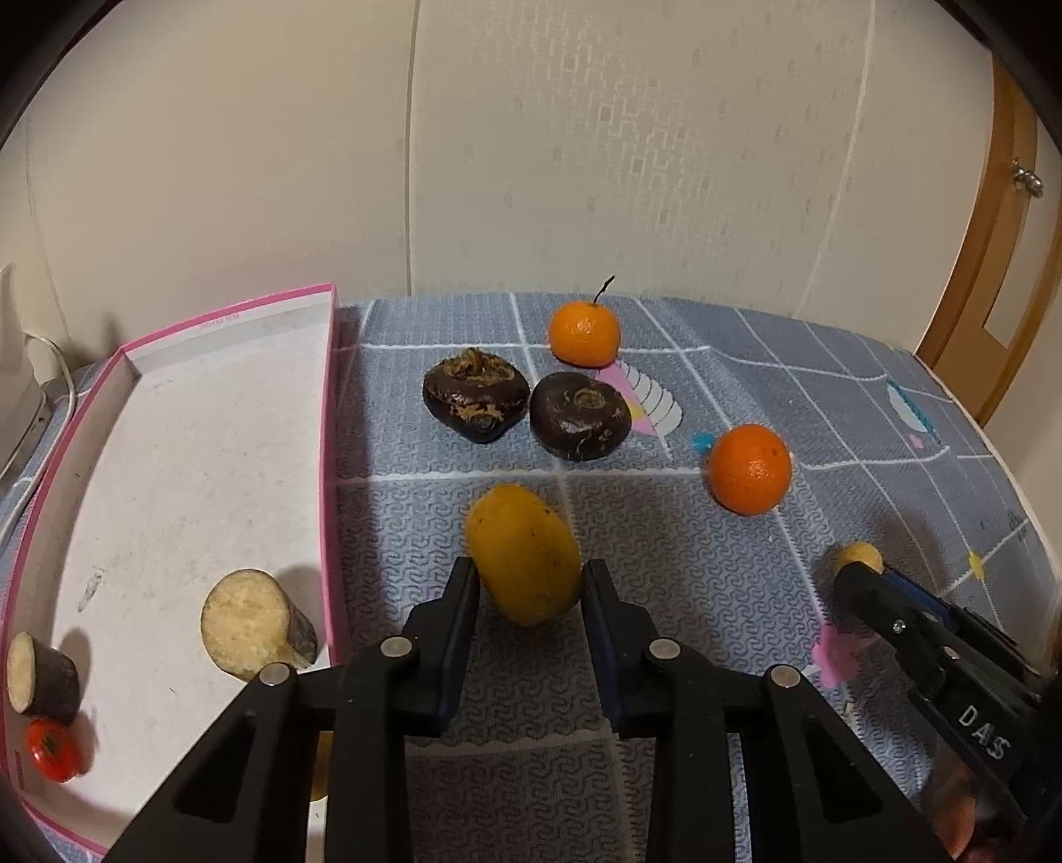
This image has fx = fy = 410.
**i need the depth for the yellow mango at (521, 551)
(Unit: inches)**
4.1 in.

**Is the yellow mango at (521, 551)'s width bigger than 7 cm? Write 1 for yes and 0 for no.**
0

